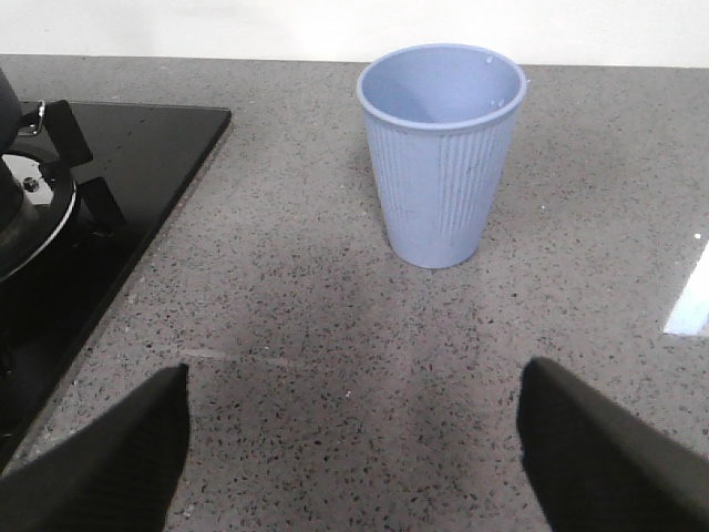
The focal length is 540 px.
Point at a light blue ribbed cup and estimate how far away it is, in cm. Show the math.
Position in the image: (439, 102)
Edges: (393, 247), (454, 45)
Apparent size = √((454 - 393)² + (247 - 45)²) = 211 px
Real size ≈ 12.0 cm
Distance from the camera = focal length · real size / apparent size = 540 · 12.0 / 211 = 30.7 cm
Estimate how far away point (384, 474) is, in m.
0.246
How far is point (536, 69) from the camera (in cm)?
49.3
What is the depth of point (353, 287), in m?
0.326
